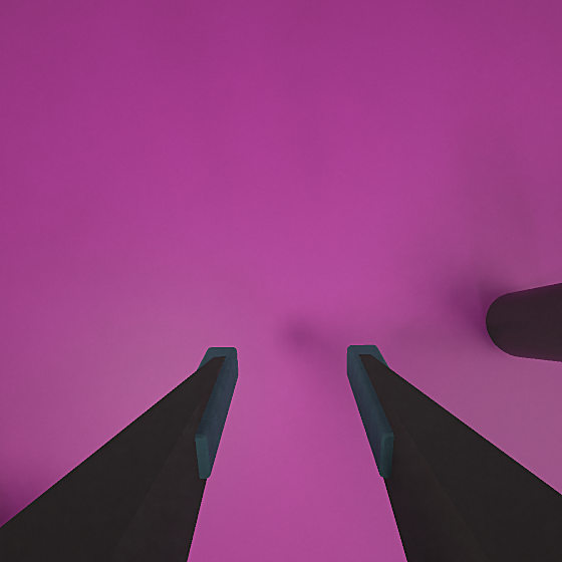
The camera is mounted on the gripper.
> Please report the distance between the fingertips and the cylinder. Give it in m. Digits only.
0.084
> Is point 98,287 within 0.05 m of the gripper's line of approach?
No
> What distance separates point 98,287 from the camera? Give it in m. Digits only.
0.155
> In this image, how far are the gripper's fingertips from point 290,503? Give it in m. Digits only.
0.074
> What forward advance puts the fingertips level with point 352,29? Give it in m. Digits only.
0.103
